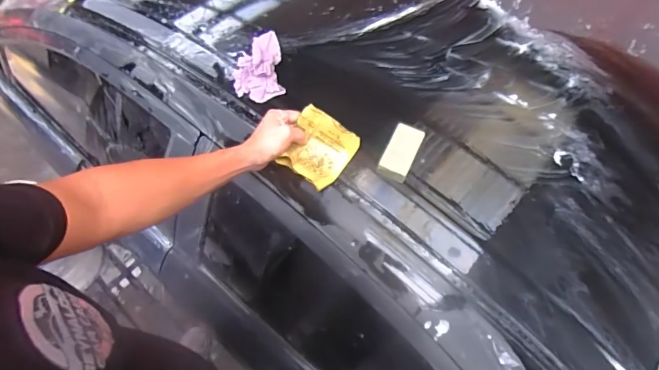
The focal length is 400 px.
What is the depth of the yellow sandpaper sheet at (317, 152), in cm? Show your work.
Edge pixels: (334, 118), (297, 173)
Real size: about 11.3 cm
Size in the image = sqrt((334 - 297)^2 + (173 - 118)^2) = 66 px
Distance = focal length * real size / size in the image = 400 * 11.3 / 66 = 68.5 cm
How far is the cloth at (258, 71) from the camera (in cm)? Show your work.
Edge pixels: (260, 34), (260, 103)
Real size: about 13.6 cm
Size in the image = 103 - 34 = 69 px
Distance = focal length * real size / size in the image = 400 * 13.6 / 69 = 78.8 cm
